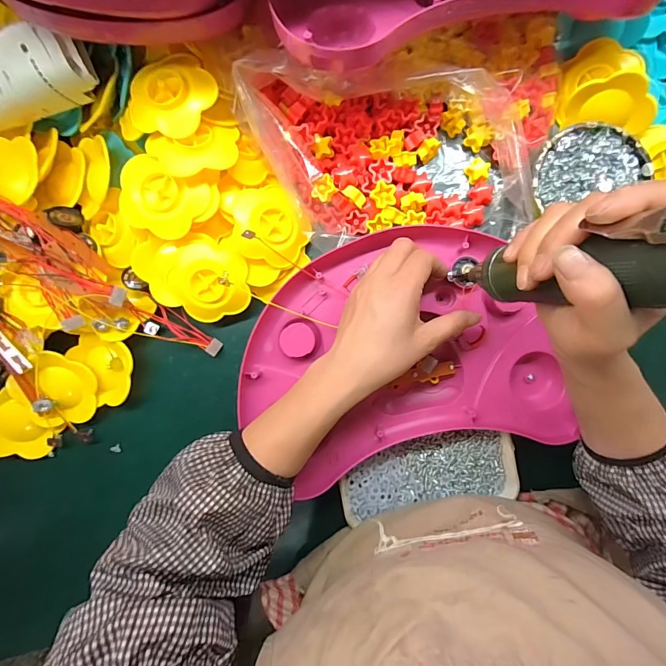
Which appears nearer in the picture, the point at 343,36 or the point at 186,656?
the point at 186,656

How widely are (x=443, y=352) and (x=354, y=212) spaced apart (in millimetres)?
170

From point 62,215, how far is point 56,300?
3.28 inches

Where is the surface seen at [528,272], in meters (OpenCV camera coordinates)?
(0.115, -0.036, 0.202)

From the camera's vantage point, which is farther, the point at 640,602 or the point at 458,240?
the point at 458,240

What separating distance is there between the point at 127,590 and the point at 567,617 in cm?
25.6

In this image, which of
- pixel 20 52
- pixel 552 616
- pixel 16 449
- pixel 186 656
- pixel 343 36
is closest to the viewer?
pixel 552 616

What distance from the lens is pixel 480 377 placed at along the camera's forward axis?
0.35 metres

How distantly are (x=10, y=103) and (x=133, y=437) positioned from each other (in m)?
0.34

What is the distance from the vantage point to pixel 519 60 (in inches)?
13.44

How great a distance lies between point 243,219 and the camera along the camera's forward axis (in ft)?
1.15

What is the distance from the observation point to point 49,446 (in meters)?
0.41

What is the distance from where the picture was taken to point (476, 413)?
34.8 centimetres

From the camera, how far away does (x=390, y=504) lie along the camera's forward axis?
0.37 m

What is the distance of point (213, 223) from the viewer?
37.0cm

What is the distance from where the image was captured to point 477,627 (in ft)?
0.62

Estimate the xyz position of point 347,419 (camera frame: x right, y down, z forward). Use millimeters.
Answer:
(17, 84, 368)

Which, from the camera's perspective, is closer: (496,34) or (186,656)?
(186,656)

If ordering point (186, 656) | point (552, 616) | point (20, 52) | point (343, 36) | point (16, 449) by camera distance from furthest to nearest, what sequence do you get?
1. point (16, 449)
2. point (20, 52)
3. point (343, 36)
4. point (186, 656)
5. point (552, 616)

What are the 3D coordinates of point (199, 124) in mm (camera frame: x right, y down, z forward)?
(-118, -189, 333)

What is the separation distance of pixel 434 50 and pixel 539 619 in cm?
45.8

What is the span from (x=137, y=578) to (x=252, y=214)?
0.957ft

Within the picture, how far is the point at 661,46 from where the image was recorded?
1.123 ft
